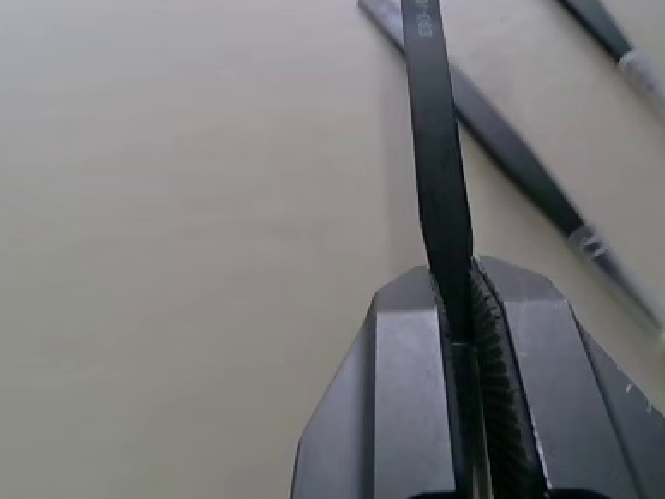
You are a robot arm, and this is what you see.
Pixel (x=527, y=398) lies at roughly 66 millimeters from the camera.
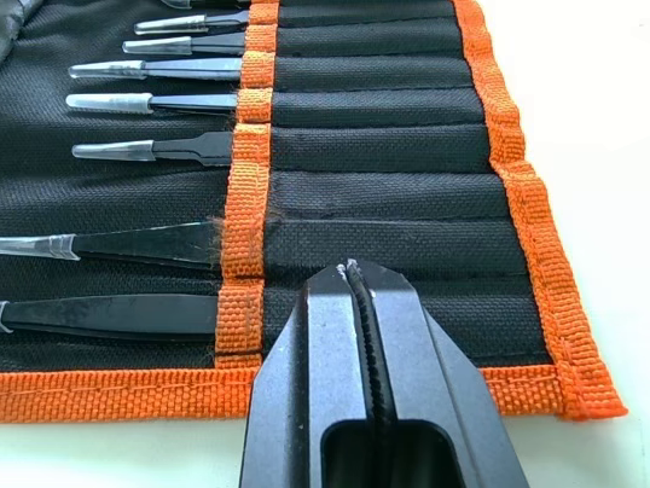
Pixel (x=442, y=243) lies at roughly 114 millimeters from the camera.
